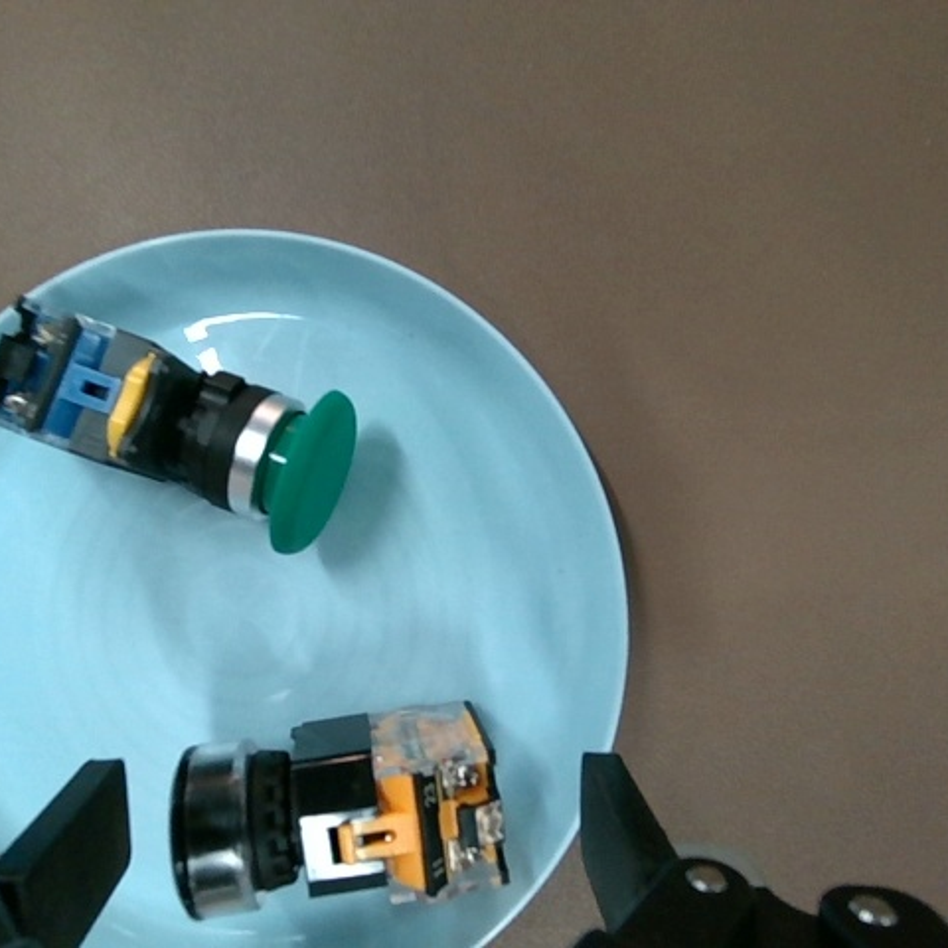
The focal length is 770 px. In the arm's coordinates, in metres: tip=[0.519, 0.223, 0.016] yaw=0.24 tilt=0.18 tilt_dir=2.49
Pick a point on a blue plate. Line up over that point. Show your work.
Blue plate: pixel (56, 611)
Going straight down, the gripper lands at: (359, 771)
Gap right in the picture ~ -0.083 m
Gap up in the picture ~ 0.033 m
Picture right, in the arm's axes = (cos(yaw), sin(yaw)) = (cos(0.24), sin(0.24)) = (0.971, 0.238)
Picture up, in the arm's axes = (-sin(yaw), cos(yaw)) = (-0.238, 0.971)
Move = gap right * picture right + gap up * picture up = -0.083 * (0.971, 0.238) + 0.033 * (-0.238, 0.971) = (-0.088, 0.012) m
Target = tip + move = (0.519, 0.223) + (-0.088, 0.012) = (0.431, 0.235) m
Length of the move = sqrt((-0.088)**2 + 0.012**2) = 0.089 m
Already lined up (within 0.02 m)? 0.089 >= 0.02, so no
